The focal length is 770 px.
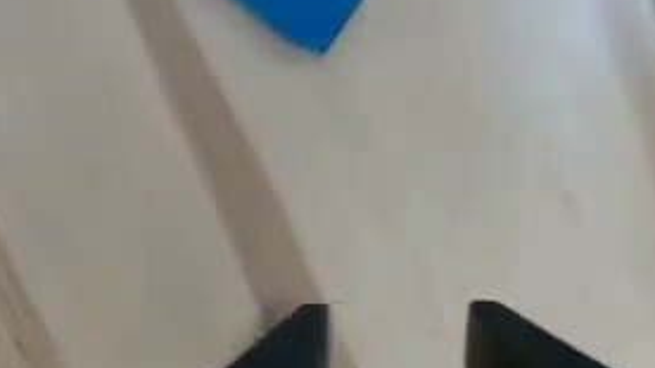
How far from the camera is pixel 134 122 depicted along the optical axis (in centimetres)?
17.2

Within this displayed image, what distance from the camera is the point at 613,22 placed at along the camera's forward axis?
220 mm

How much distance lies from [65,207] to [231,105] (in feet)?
0.143

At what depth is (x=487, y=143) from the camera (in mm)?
205

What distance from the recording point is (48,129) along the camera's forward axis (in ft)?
0.545

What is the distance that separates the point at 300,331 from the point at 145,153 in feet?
0.302

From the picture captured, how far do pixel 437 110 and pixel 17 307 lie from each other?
11.1 centimetres

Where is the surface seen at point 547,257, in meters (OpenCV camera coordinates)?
(0.060, 0.020, 0.211)

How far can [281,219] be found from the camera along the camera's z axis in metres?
0.184

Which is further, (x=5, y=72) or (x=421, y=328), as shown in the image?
(x=421, y=328)

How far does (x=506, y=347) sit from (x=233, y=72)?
112mm

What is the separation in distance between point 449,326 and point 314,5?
0.088m

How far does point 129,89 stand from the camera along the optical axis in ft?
0.565

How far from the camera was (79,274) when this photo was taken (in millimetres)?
168

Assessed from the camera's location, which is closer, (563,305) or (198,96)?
(198,96)

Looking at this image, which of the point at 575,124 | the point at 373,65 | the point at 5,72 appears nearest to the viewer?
the point at 5,72

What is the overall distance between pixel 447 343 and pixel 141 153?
91mm

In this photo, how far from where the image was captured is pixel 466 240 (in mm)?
202

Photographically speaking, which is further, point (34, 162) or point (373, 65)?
point (373, 65)

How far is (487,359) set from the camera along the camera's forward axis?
92mm

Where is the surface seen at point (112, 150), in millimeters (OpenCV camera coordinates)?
(-48, -7, 171)

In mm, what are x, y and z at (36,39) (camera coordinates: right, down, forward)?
(-62, -31, 165)

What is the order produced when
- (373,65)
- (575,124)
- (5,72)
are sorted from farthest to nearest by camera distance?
(575,124) > (373,65) > (5,72)
